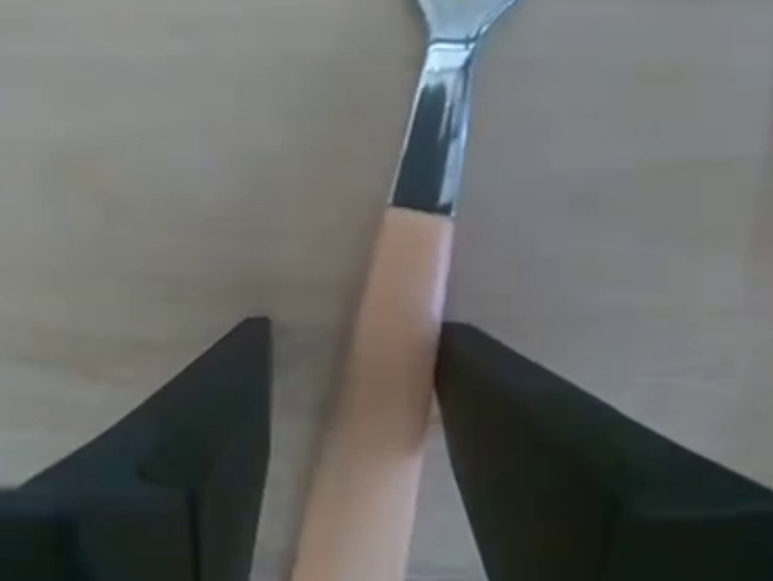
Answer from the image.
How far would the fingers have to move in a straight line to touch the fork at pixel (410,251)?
19 millimeters

